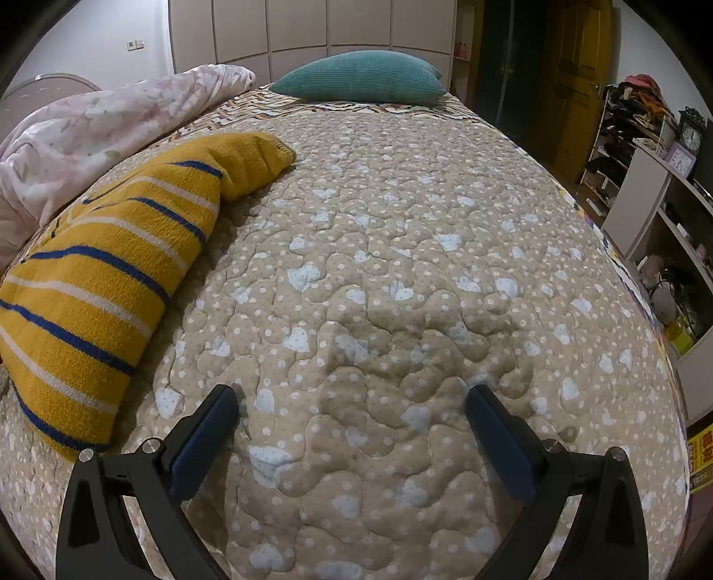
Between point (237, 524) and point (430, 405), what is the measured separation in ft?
0.310

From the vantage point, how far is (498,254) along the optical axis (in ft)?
0.530

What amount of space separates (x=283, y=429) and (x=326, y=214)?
0.146 metres

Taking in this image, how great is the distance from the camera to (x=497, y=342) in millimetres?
120

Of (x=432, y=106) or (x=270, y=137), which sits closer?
(x=270, y=137)

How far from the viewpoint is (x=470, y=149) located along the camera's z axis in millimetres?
308

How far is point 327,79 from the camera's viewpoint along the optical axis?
20.19 inches

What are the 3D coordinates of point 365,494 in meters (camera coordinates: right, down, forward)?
(0.005, 0.071, 0.085)

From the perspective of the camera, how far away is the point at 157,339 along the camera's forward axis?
12.4 centimetres

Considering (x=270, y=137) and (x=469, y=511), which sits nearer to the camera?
(x=469, y=511)

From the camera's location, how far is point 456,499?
0.265 feet

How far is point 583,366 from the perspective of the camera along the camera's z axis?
0.107 m

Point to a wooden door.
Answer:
(575, 80)

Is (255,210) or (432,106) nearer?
(255,210)

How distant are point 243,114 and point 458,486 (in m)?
0.799

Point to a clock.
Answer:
[680, 160]

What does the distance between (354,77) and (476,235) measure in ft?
2.003

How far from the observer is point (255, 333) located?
0.422ft

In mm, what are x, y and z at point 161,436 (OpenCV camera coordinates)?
(-90, 62, 95)

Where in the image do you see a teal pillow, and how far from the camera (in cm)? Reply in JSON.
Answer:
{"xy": [361, 75], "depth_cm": 49.4}
